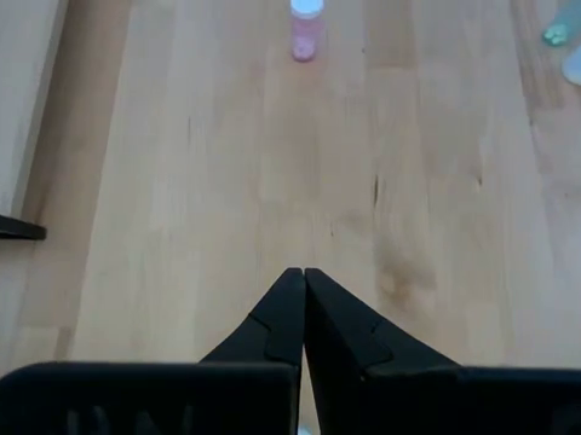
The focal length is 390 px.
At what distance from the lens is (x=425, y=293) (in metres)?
0.313

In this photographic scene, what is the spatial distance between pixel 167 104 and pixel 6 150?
0.450ft

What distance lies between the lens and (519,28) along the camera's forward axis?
39.1 cm

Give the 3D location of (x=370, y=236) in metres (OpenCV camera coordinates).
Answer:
(0.065, 0.015, 0.326)

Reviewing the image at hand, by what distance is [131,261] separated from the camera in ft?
1.035

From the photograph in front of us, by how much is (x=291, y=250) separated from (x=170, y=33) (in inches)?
9.84

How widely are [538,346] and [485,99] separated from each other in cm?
21.5

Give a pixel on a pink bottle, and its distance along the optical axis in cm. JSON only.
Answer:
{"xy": [305, 29], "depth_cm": 33.7}

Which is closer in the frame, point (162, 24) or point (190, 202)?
point (190, 202)

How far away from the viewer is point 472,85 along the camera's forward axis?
1.217 ft

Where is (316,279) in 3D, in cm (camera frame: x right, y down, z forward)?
(0.6, 1.5, 9.7)

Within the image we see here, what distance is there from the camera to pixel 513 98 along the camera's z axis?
36.8cm

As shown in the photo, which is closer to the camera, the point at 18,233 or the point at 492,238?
the point at 18,233

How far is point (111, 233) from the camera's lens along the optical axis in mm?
322

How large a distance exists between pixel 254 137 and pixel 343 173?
0.085 metres

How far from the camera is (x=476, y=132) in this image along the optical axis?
35.6 centimetres

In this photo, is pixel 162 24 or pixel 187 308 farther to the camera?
pixel 162 24

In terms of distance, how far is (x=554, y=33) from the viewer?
15.03 inches
